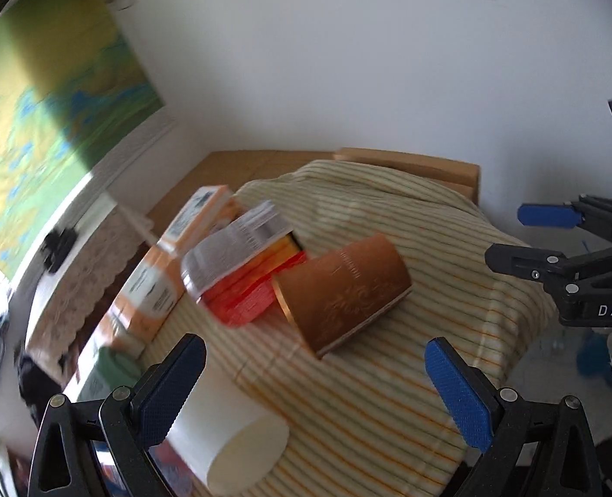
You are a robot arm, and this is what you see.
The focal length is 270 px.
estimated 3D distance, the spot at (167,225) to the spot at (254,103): 725 mm
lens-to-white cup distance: 113 mm
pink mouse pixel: not in this picture
